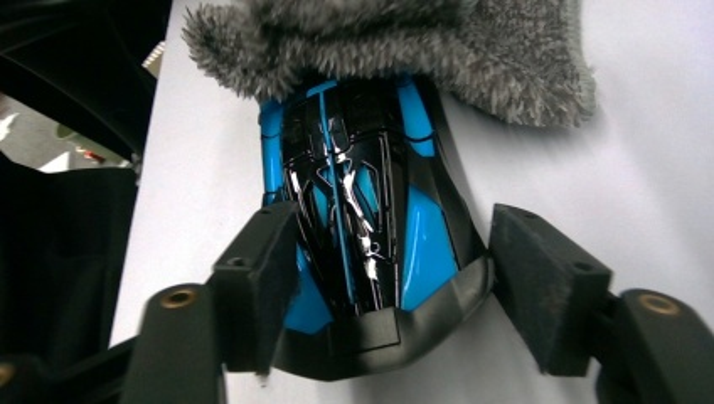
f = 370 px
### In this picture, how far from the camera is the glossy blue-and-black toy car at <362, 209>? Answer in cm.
9

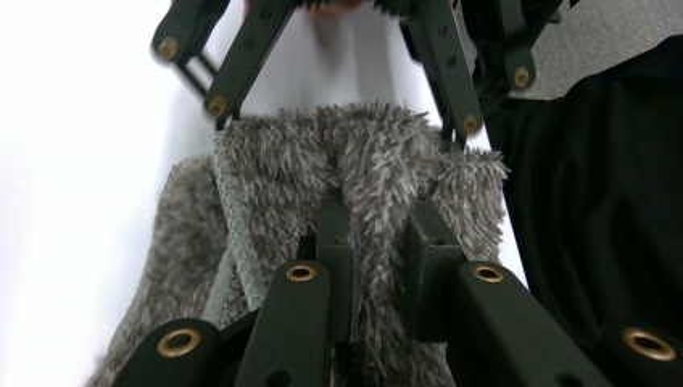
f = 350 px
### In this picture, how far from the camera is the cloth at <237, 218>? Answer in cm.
9

